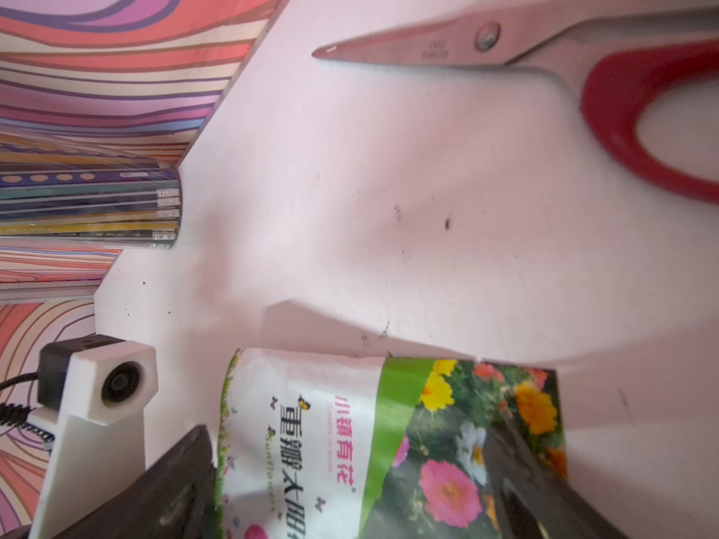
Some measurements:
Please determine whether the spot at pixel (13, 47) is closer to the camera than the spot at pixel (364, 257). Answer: No
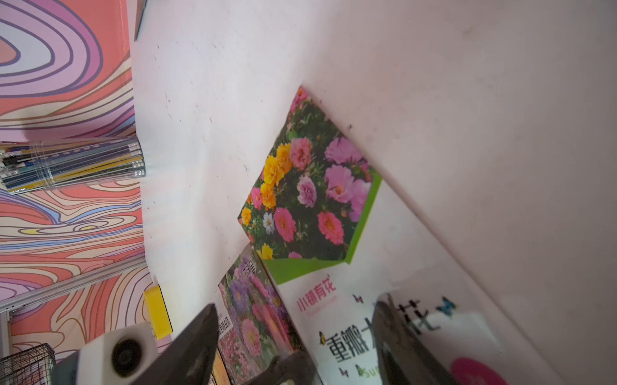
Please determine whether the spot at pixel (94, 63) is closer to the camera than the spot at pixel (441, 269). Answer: No
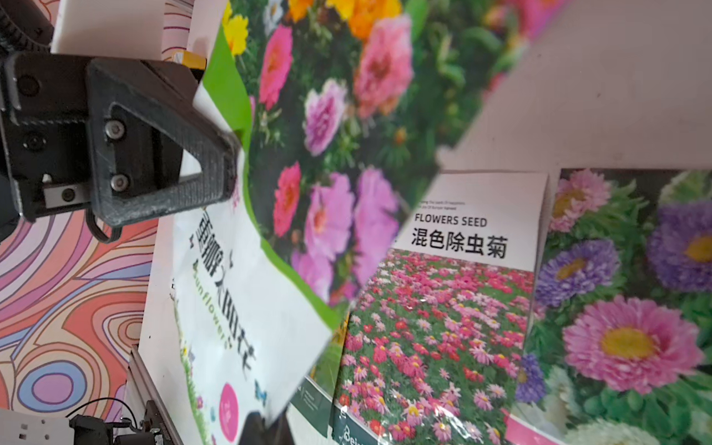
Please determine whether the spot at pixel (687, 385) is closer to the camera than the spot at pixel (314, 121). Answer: No
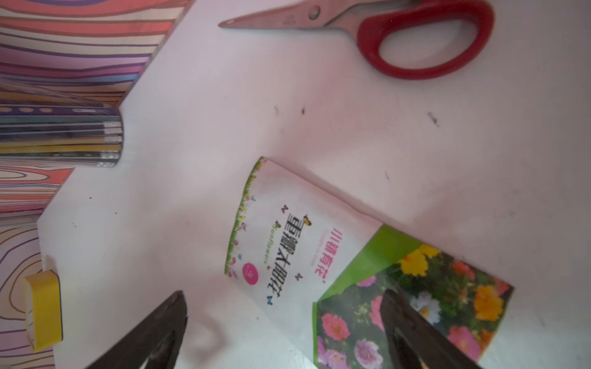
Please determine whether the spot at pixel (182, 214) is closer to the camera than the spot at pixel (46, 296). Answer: Yes
